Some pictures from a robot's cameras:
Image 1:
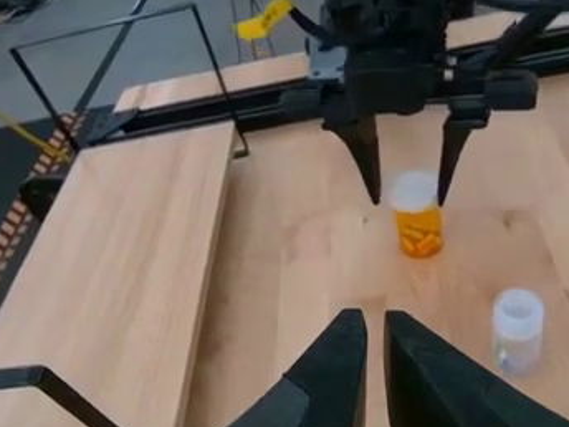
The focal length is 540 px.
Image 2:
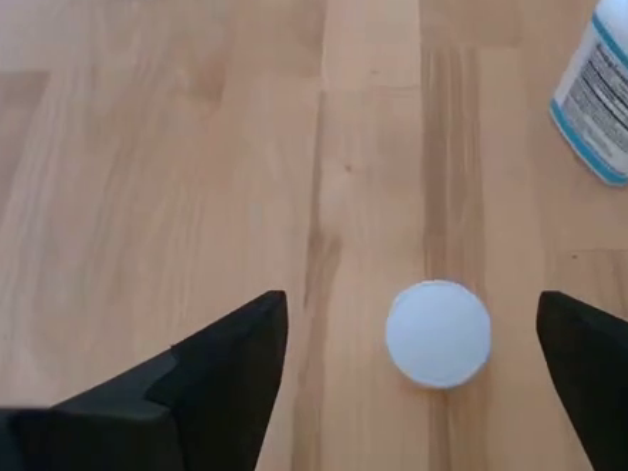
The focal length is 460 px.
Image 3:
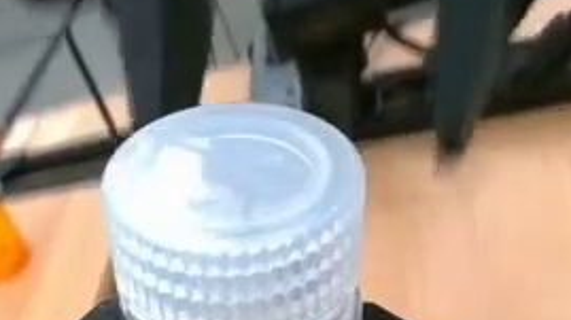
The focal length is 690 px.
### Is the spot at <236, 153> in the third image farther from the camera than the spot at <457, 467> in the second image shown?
no

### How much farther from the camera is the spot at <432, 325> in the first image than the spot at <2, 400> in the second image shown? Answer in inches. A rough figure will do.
9 in

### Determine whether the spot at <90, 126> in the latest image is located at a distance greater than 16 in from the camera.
yes

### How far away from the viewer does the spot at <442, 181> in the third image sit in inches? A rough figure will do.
roughly 20 in

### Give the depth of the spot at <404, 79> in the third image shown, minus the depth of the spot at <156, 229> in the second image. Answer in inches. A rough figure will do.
15 in

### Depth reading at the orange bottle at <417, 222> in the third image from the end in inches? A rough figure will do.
roughly 17 in

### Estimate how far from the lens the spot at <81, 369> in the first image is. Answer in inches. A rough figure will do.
roughly 16 in

